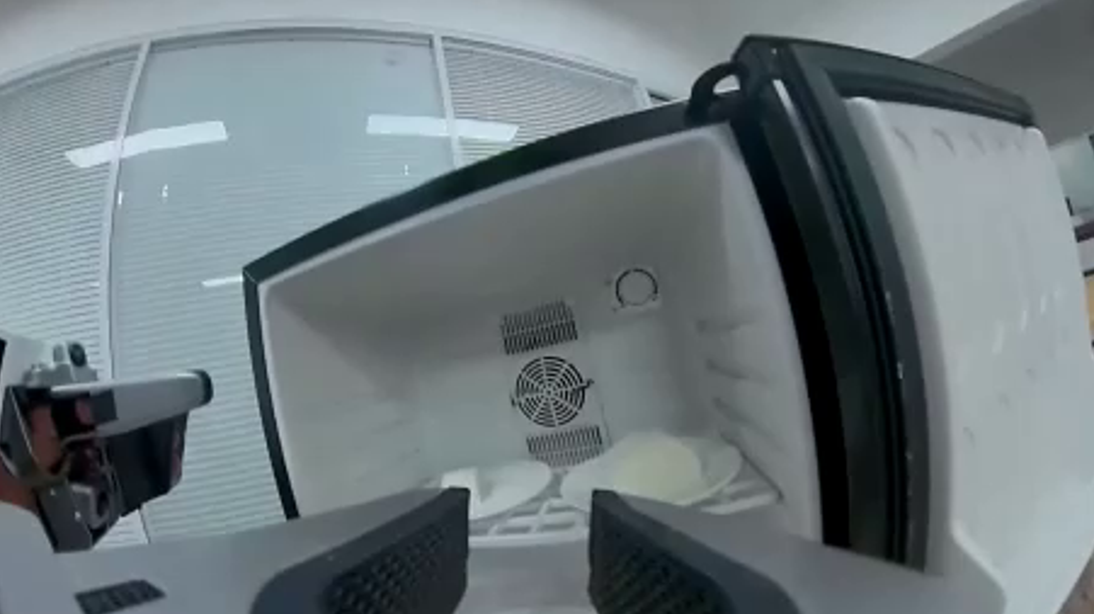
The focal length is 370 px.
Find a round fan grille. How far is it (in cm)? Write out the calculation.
Pixel: (549, 389)
Edges: (524, 365), (576, 417)
Size in pixels = √((576 - 524)² + (417 - 365)²) = 74 px
Real size ≈ 8.5 cm
Depth = focal length × real size / size in pixels = 370 × 8.5 / 74 = 42.5 cm
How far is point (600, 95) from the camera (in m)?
1.633
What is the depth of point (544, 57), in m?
1.484
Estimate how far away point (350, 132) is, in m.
1.052
